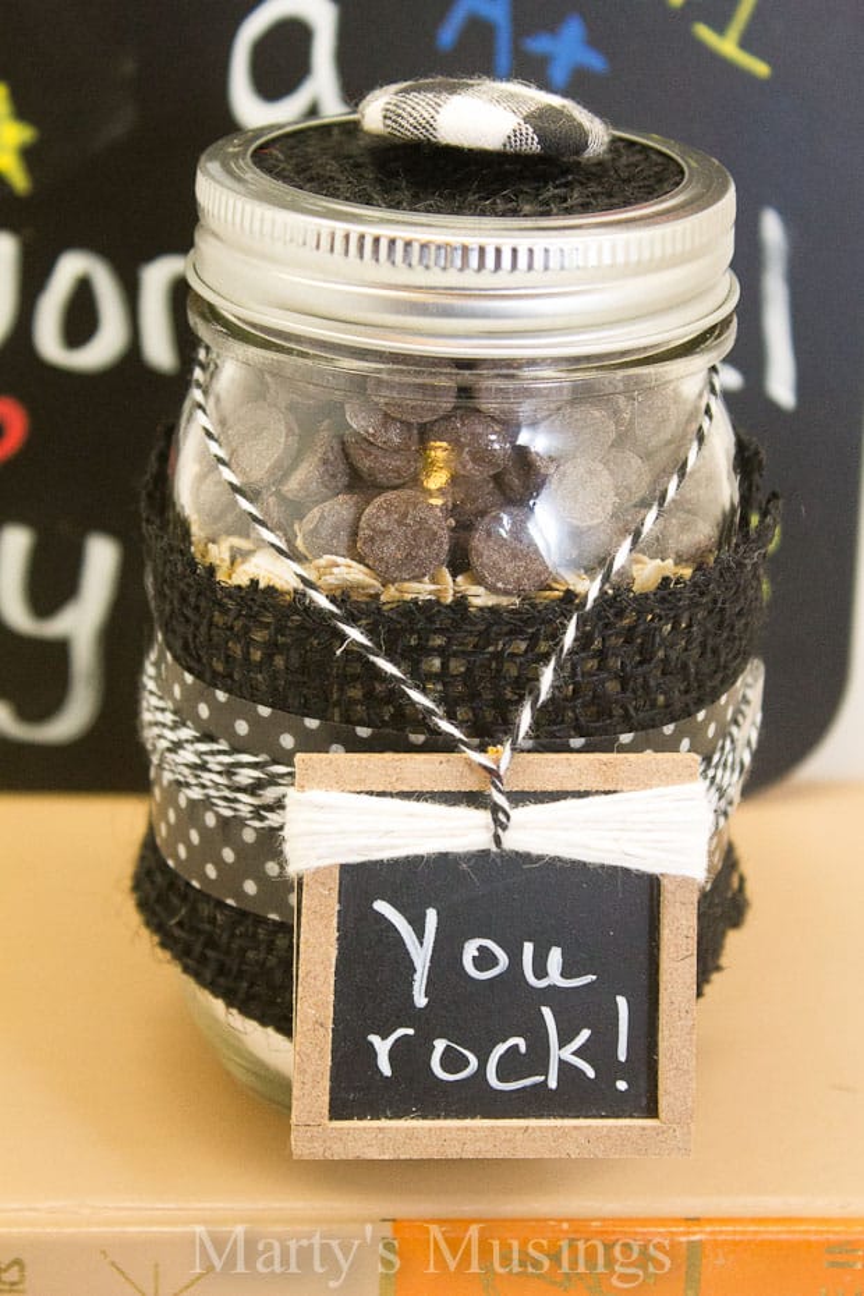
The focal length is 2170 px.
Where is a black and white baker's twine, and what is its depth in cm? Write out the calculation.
Position in the image: (271, 778)
Edge pixels: (153, 761), (751, 753)
Size in pixels = sqrt((751 - 153)^2 + (761 - 753)^2) = 598 px
True size: about 8.4 cm
Depth = focal length * true size / size in pixels = 2170 * 8.4 / 598 = 30.5 cm
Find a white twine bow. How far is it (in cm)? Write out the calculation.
Position in the image: (531, 829)
Edge pixels: (284, 829), (711, 829)
Size in pixels = 711 - 284 = 427 px
True size: about 5.5 cm
Depth = focal length * true size / size in pixels = 2170 * 5.5 / 427 = 28.0 cm
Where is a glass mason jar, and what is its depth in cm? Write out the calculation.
Position in the image: (453, 375)
Edge pixels: (202, 995), (697, 152)
Size in pixels = sqrt((697 - 202)^2 + (995 - 152)^2) = 978 px
True size: about 12.8 cm
Depth = focal length * true size / size in pixels = 2170 * 12.8 / 978 = 28.4 cm
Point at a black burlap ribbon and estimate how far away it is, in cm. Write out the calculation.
Position in the image: (463, 676)
Edge pixels: (145, 843), (758, 609)
Size in pixels = sqrt((758 - 145)^2 + (843 - 609)^2) = 656 px
True size: about 8.8 cm
Depth = focal length * true size / size in pixels = 2170 * 8.8 / 656 = 29.1 cm
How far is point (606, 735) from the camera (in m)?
0.292
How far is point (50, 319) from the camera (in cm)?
37.5
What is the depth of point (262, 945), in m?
0.306
